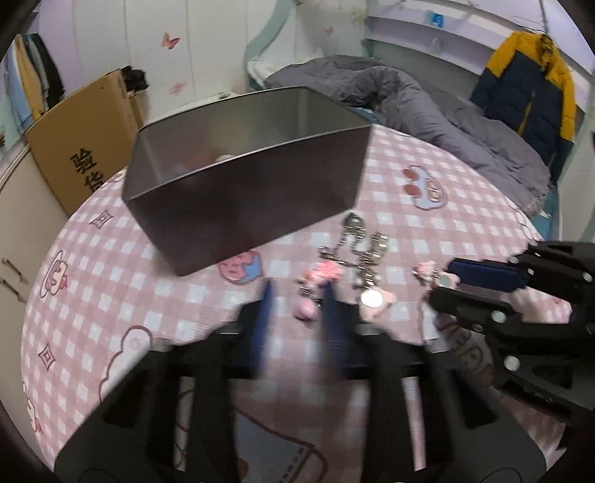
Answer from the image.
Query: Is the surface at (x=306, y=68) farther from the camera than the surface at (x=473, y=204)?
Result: Yes.
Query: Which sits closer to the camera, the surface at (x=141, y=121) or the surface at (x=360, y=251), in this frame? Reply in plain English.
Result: The nearer to the camera, of the surface at (x=141, y=121) and the surface at (x=360, y=251), is the surface at (x=360, y=251).
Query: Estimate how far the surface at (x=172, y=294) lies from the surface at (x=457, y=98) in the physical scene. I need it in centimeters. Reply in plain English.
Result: The 3D distance between the surface at (x=457, y=98) and the surface at (x=172, y=294) comes to 145.8 cm.
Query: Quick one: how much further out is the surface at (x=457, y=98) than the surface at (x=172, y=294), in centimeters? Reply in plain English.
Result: From the camera, the surface at (x=457, y=98) is more distant than the surface at (x=172, y=294) by 77.6 cm.
